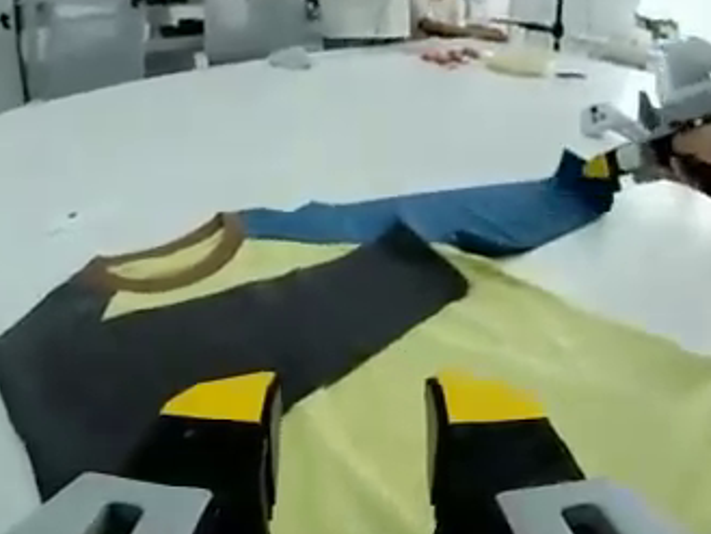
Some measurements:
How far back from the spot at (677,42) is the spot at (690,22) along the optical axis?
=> That's about 332.5 centimetres.
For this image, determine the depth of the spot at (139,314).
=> Maybe 28.5 centimetres.
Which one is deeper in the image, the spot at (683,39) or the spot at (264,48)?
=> The spot at (264,48) is further away.
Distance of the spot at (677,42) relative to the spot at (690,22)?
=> I get 542.4 centimetres.
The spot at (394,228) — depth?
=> Its depth is about 37.4 centimetres.
